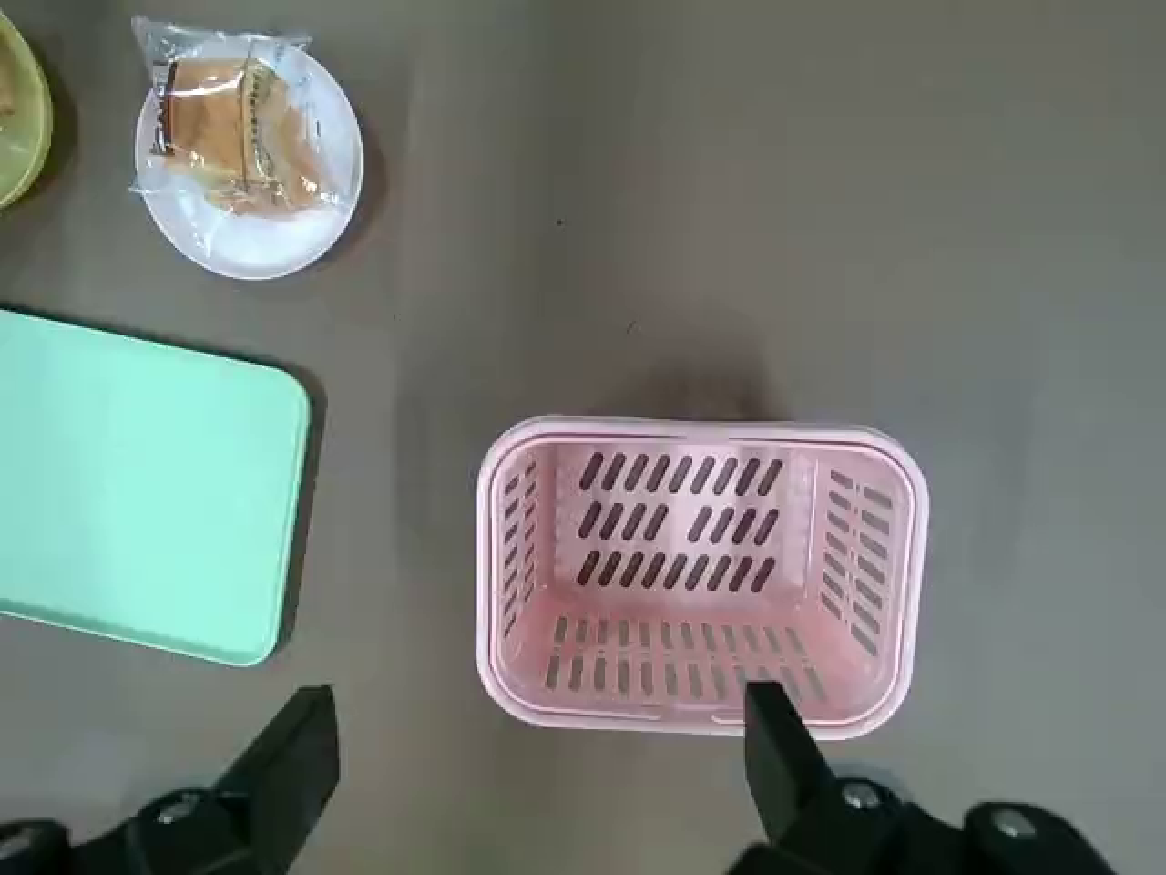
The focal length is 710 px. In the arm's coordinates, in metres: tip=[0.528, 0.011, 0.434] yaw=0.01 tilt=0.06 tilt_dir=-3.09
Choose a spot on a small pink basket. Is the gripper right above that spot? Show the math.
Small pink basket: at (669, 564)
Spot straight below the gripper: (607, 445)
Gap right in the picture ≈ 0.051 m
Gap up in the picture ≈ -0.101 m
Picture right, in the arm's axes = (cos(yaw), sin(yaw)) = (cos(0.01), sin(0.01)) = (1.000, 0.010)
Picture up, in the arm's axes = (-sin(yaw), cos(yaw)) = (-0.010, 1.000)
Move = gap right × picture right + gap up × picture up = 0.051 × (1.000, 0.010) + (-0.101) × (-0.010, 1.000) = (0.052, -0.100) m
Goal = tip + move = (0.528, 0.011) + (0.052, -0.100) = (0.580, -0.089) m
Distance to move = √(0.052² + (-0.100)²) = 0.113 m
Lined up (within 0.02 m)? 0.113 ≥ 0.02, so no
